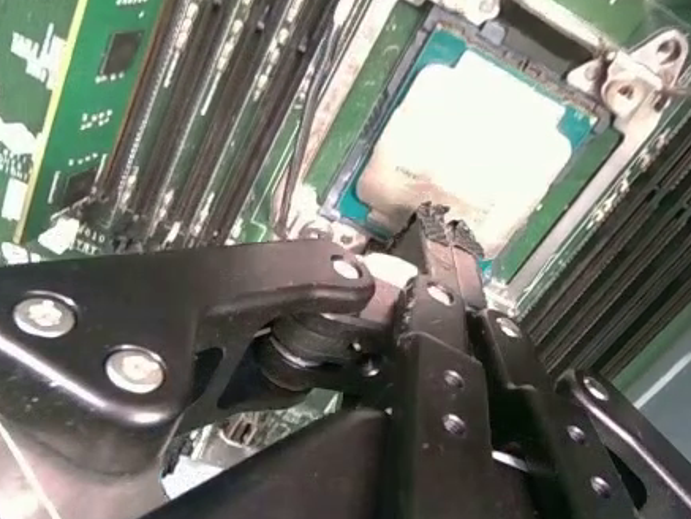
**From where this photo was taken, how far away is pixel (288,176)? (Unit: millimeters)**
162mm

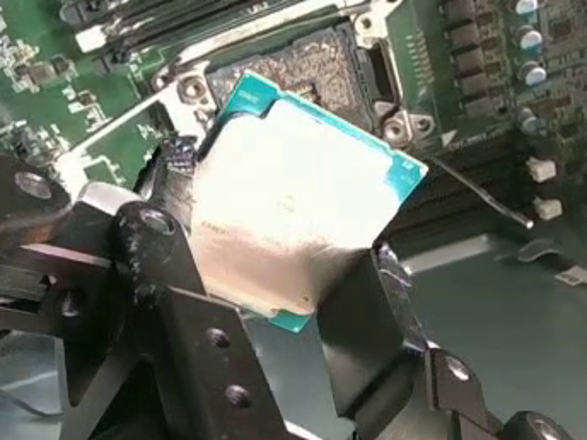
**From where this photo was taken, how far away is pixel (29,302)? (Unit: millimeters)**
100mm

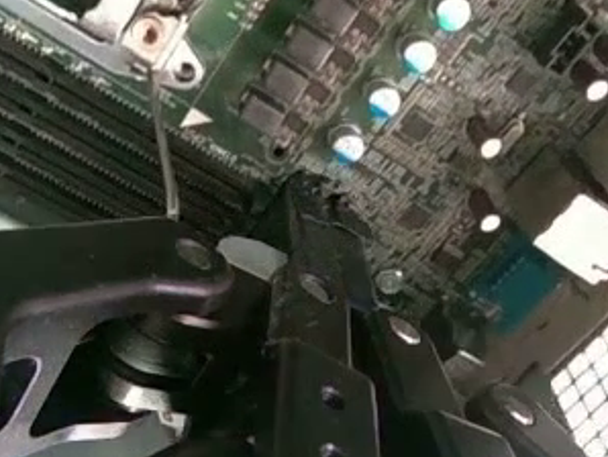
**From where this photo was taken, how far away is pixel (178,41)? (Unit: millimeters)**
198mm

